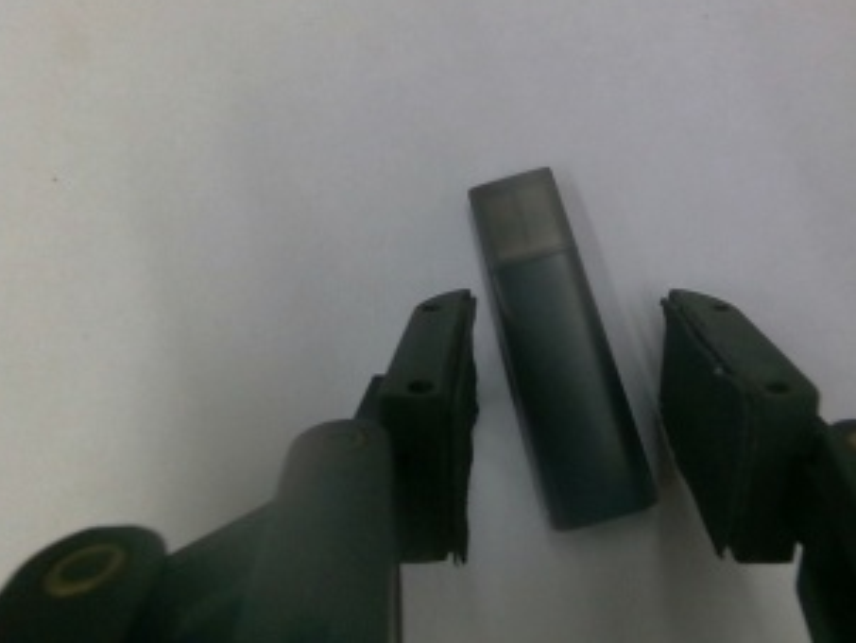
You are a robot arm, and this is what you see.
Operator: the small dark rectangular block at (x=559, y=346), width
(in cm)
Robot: 2 cm
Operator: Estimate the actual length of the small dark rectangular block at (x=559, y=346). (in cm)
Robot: 6 cm
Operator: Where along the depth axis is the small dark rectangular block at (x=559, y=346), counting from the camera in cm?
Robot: 10 cm
